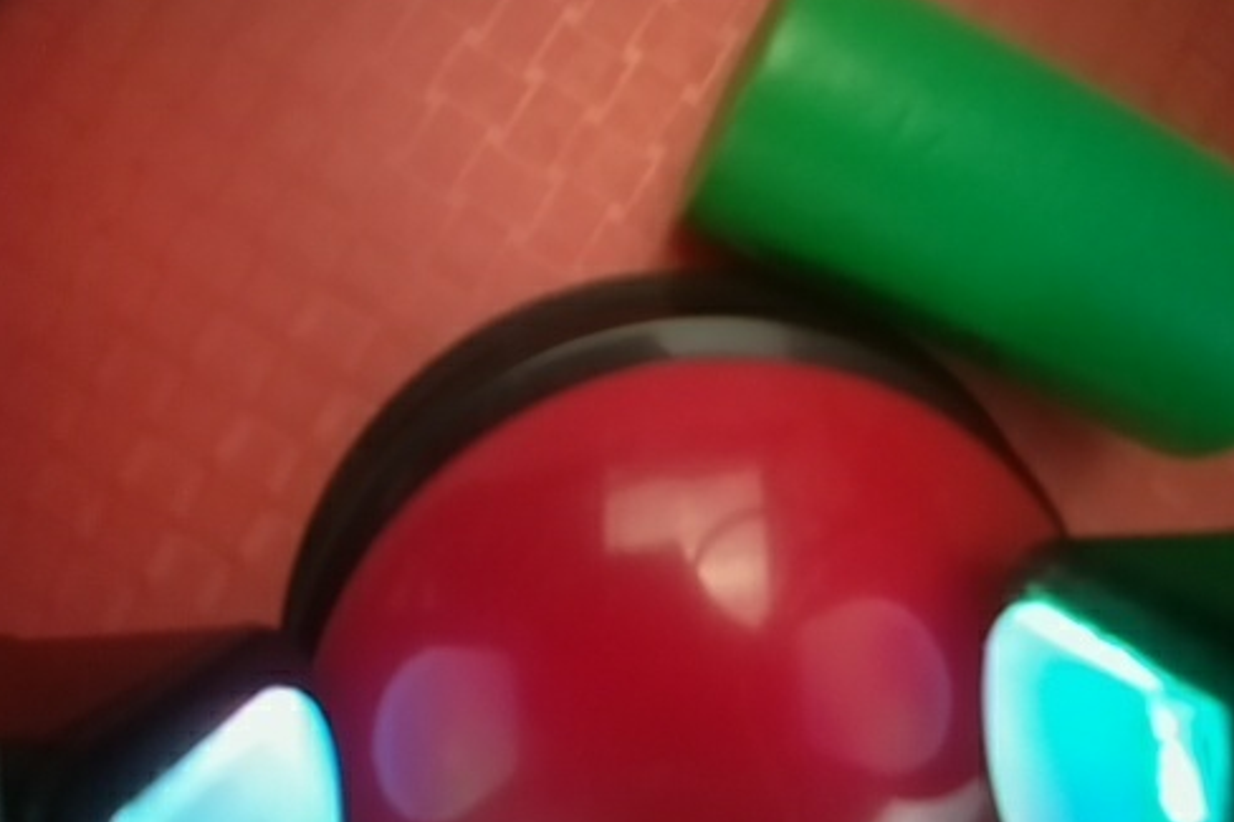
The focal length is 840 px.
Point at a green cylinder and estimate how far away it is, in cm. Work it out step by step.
Location: (1025, 226)
Edge pixels: (973, 353), (1097, 90)
Span in pixels = √((1097 − 973)² + (353 − 90)²) = 291 px
True span ≈ 2.6 cm
Depth = focal length × true span ÷ span in pixels = 840 × 2.6 ÷ 291 = 7.5 cm
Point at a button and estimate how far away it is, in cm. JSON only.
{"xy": [673, 699], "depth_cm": 6.6}
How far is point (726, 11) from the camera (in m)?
0.093
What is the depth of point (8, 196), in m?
0.090
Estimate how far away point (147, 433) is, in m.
0.091
